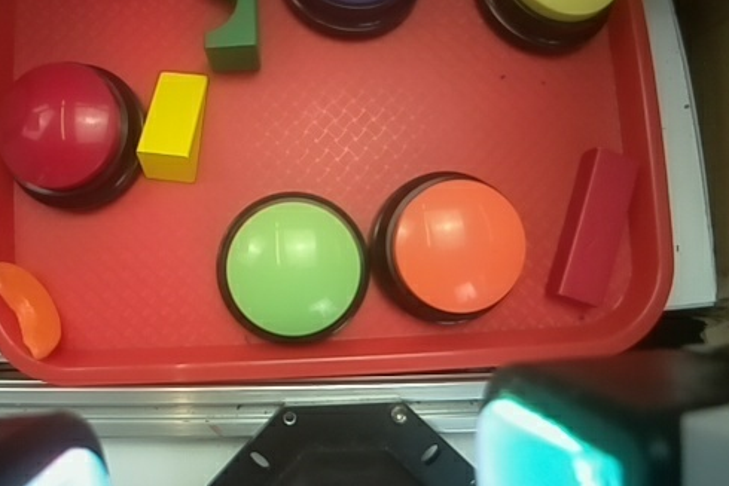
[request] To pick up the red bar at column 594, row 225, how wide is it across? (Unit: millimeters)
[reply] Approx. 40 millimeters
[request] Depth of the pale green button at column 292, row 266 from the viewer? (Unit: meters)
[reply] Approx. 0.292 meters
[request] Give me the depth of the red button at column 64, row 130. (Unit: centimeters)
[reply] Approx. 29.6 centimeters
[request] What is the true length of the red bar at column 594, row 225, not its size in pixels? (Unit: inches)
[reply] Approx. 4.2 inches
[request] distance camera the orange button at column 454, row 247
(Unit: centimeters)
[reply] Approx. 29.3 centimeters
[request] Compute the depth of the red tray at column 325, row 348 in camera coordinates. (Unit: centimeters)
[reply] Approx. 32.0 centimeters
